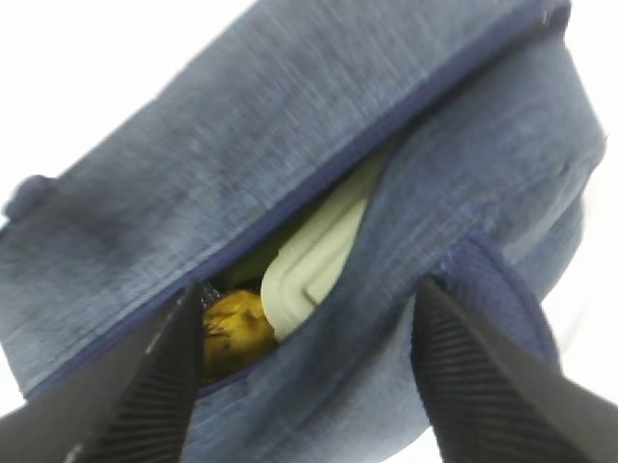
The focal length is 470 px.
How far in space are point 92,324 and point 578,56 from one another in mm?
318

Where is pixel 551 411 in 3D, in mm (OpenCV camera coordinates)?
(34, 28, 68)

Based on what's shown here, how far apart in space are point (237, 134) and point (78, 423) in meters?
0.093

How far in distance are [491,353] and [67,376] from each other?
14.0 cm

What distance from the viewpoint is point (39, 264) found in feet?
0.531

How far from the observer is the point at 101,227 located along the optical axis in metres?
0.154

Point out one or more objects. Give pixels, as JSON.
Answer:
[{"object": "pear", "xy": [234, 328]}, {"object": "lunch box", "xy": [315, 257]}]

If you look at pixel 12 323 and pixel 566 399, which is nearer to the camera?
pixel 566 399

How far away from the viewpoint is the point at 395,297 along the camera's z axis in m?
0.123

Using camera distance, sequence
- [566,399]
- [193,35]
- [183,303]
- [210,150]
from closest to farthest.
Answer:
[566,399] < [183,303] < [210,150] < [193,35]

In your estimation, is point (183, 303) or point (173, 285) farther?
point (173, 285)

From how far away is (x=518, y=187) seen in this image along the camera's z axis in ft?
0.398

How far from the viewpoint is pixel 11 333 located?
17.4 centimetres

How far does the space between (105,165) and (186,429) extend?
0.085 m

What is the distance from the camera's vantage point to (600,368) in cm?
26.4

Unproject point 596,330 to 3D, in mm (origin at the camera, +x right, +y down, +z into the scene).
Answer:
(160, 66, 269)

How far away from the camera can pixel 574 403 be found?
7.0 centimetres

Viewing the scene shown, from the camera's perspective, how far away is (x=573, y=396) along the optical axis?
0.072 metres
